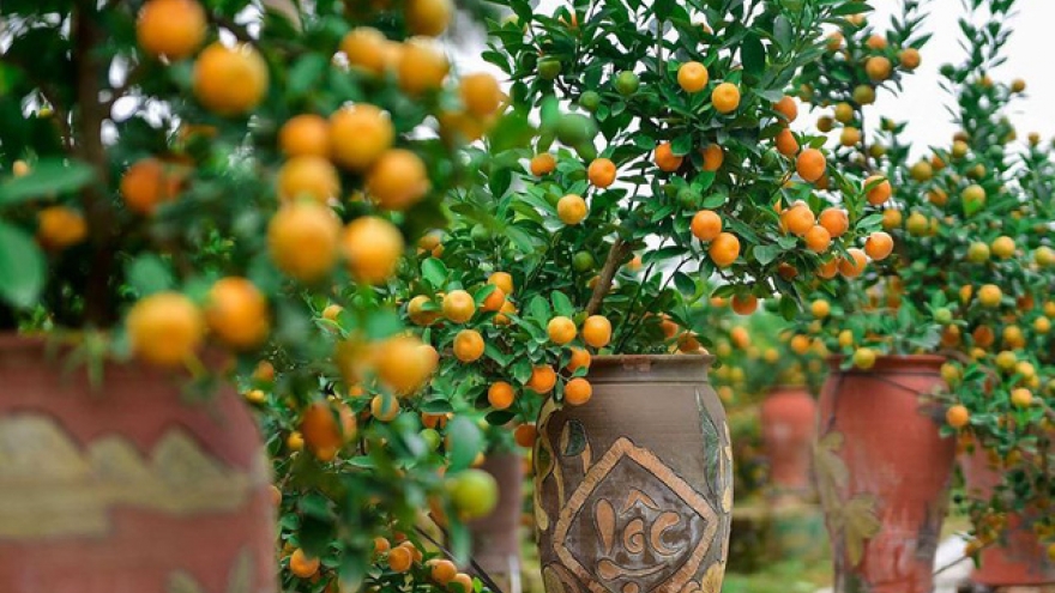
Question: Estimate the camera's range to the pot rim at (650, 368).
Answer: 258.3 cm

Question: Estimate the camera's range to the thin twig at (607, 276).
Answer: 262.5 cm

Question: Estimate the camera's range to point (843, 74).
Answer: 329.3 cm

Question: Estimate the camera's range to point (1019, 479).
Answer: 340.1 cm

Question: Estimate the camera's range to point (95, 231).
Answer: 178.0 cm

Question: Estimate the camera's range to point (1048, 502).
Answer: 334.8 cm

